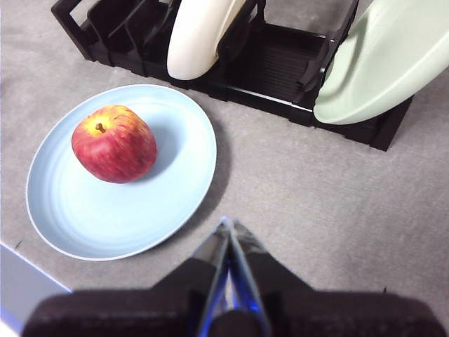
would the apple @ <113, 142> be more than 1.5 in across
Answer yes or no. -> yes
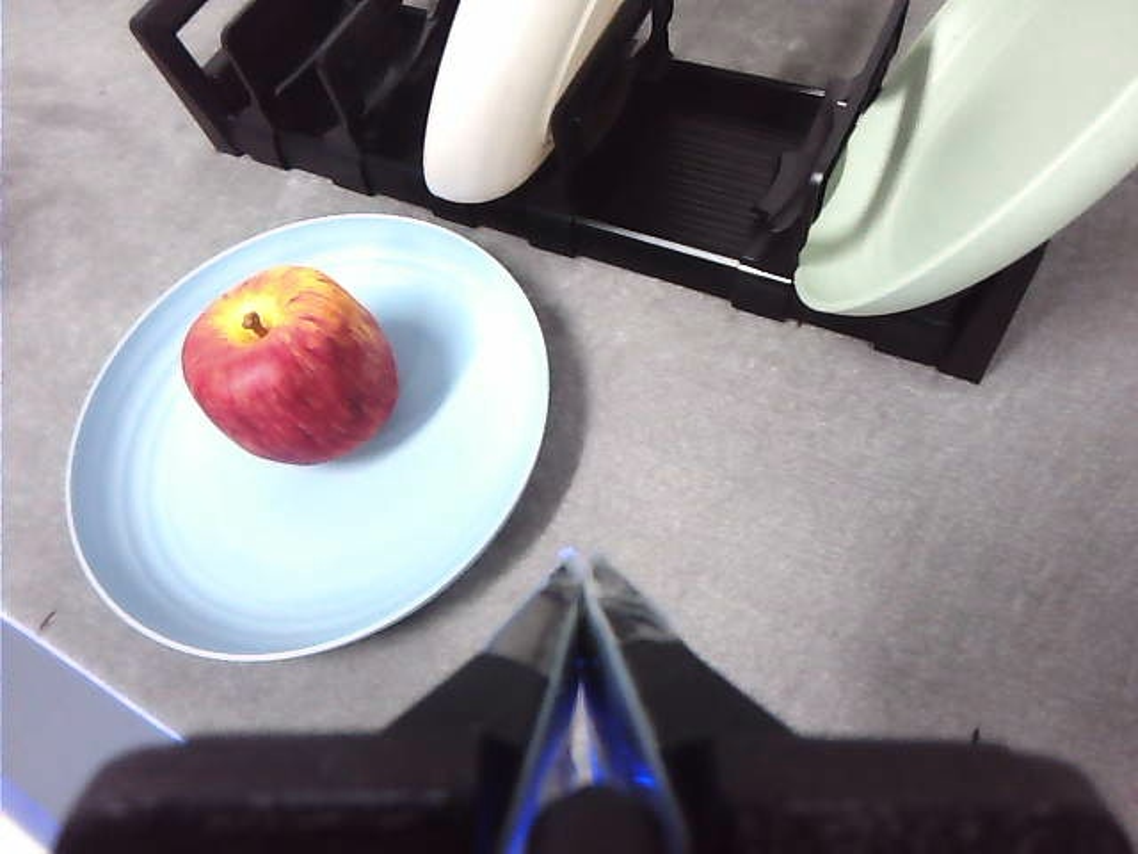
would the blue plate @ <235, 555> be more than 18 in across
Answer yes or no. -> no
